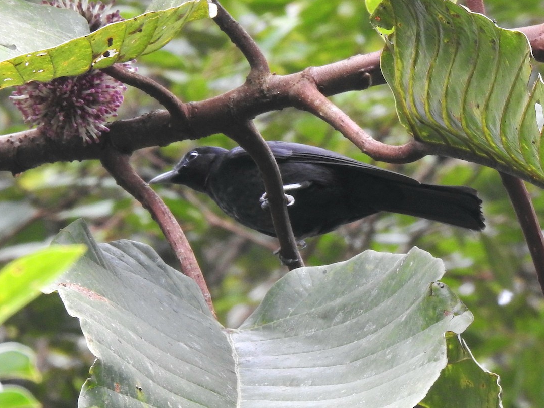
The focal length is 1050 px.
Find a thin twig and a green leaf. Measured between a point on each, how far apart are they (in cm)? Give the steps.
Thin twig: pixel (157, 214), depth ≈ 66.3 cm
Green leaf: pixel (17, 287), depth ≈ 47.4 cm
Offset in the image plane ≈ 5.5 cm
Depth offset = 66.3 - 47.4 = 18.9 cm
Distance = sqrt(offset in the image plane^2 + depth offset^2) = sqrt(5.5^2 + 18.9^2) = 19.7 cm
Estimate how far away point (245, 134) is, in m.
0.65
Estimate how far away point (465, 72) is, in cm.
61.5
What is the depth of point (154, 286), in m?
0.65
